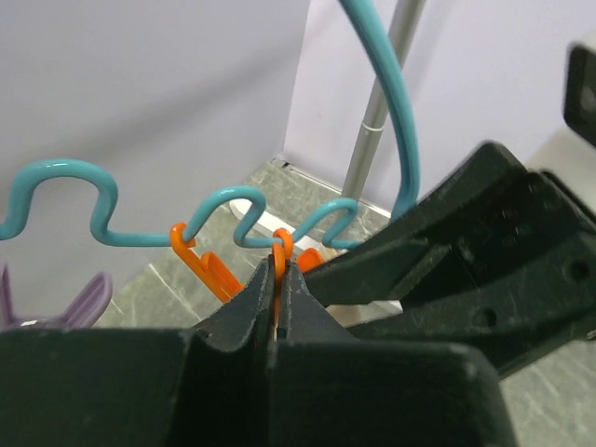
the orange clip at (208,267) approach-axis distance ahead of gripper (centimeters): 1.5
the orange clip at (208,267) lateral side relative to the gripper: left
